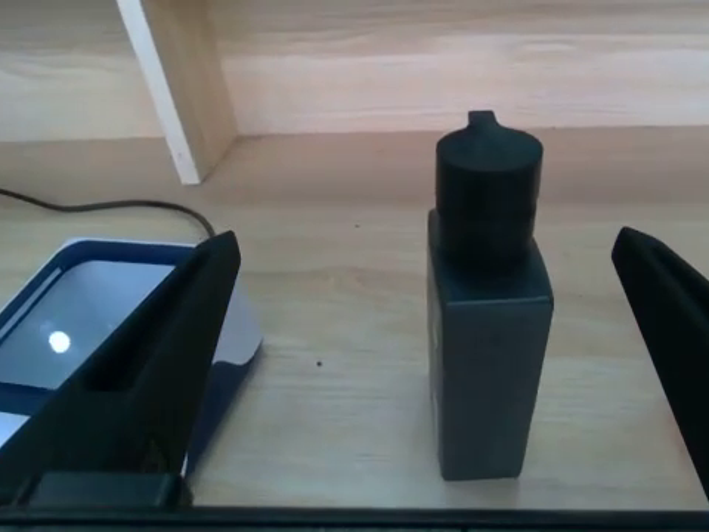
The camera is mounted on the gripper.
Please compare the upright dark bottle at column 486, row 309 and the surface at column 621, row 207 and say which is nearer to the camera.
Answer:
Measured from the camera, the closer of the upright dark bottle at column 486, row 309 and the surface at column 621, row 207 is the upright dark bottle at column 486, row 309.
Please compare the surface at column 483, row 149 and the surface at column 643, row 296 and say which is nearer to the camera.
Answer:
Measured from the camera, the closer of the surface at column 483, row 149 and the surface at column 643, row 296 is the surface at column 643, row 296.
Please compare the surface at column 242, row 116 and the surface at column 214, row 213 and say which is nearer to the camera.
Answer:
Measured from the camera, the closer of the surface at column 242, row 116 and the surface at column 214, row 213 is the surface at column 214, row 213.
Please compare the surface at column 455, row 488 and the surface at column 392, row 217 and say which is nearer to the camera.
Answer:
Measured from the camera, the closer of the surface at column 455, row 488 and the surface at column 392, row 217 is the surface at column 455, row 488.
